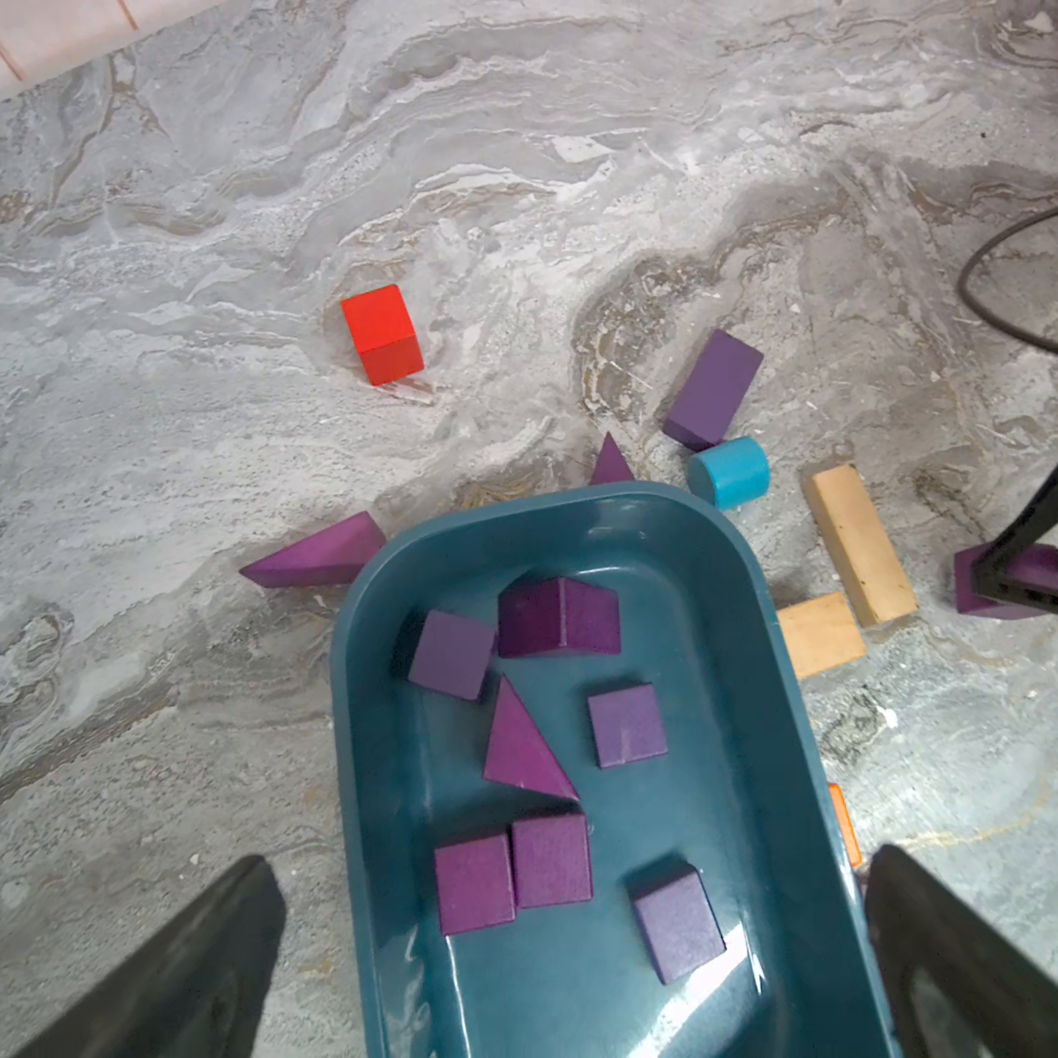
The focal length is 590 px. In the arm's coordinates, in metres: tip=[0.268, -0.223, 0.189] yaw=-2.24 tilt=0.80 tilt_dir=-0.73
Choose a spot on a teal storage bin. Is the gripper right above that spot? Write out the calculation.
Teal storage bin: at (548, 982)
Where the gripper would land: (551, 801)
Error right in the picture ≈ 0.000 m
Error up in the picture ≈ -0.064 m
Picture right, in the arm's axes = (cos(yaw), sin(yaw)) = (cos(-2.24), sin(-2.24)) = (-0.620, -0.784)
Picture up, in the arm's axes = (-sin(yaw), cos(yaw)) = (0.784, -0.620)
Move = error right · picture right + error up · picture up = 0.000 · (-0.620, -0.784) + (-0.064) · (0.784, -0.620) = (-0.050, 0.040) m
New position = tip + move = (0.268, -0.223) + (-0.050, 0.040) = (0.218, -0.183) m
Length of the move = √((-0.050)² + 0.040²) = 0.064 m
Lined up (within 0.02 m)? 0.064 ≥ 0.02, so no
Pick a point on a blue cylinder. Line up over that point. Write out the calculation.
Blue cylinder: at (731, 468)
Where the gripper would land: (551, 801)
Error right in the picture ≈ 0.082 m
Error up in the picture ≈ 0.135 m
Picture right, in the arm's axes = (cos(yaw), sin(yaw)) = (cos(-2.24), sin(-2.24)) = (-0.620, -0.784)
Picture up, in the arm's axes = (-sin(yaw), cos(yaw)) = (0.784, -0.620)
Move = error right · picture right + error up · picture up = 0.082 · (-0.620, -0.784) + 0.135 · (0.784, -0.620) = (0.055, -0.148) m
New position = tip + move = (0.268, -0.223) + (0.055, -0.148) = (0.323, -0.371) m
Length of the move = √(0.055² + (-0.148)²) = 0.158 m
Lined up to begin with (within 0.02 m)? 0.158 ≥ 0.02, so no
